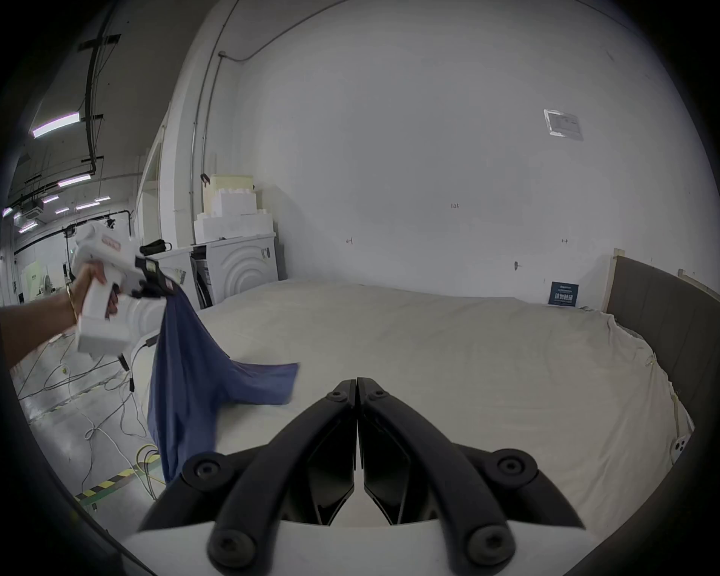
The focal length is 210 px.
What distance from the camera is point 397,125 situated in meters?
0.979

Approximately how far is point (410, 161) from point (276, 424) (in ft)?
4.103

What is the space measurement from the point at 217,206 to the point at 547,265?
1.940 meters

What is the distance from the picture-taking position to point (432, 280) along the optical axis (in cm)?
114.7

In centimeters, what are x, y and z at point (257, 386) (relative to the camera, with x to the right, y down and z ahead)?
(-24.1, 23.0, 43.3)

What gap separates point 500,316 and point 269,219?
159.9cm

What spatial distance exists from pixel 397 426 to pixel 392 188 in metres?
1.228

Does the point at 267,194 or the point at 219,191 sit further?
the point at 267,194

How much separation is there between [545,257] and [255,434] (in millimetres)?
1309

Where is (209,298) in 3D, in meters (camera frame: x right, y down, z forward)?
(-0.944, 0.066, 1.130)

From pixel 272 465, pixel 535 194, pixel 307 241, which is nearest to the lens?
pixel 272 465

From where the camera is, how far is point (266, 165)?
1531mm

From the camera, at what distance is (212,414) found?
327mm

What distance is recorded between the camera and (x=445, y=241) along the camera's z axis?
1.057 meters

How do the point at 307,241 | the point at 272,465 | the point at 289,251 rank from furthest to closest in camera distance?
the point at 289,251
the point at 307,241
the point at 272,465

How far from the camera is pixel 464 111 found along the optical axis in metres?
0.783

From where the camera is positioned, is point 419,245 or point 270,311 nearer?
point 270,311

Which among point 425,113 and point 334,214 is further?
point 334,214

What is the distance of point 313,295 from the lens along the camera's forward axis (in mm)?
1104

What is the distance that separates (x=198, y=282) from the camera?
1.081m

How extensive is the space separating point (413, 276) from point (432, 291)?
0.136 m

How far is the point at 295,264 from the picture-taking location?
162.7cm

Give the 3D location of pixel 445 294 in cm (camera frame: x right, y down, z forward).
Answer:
(47.1, 3.8, 112.7)
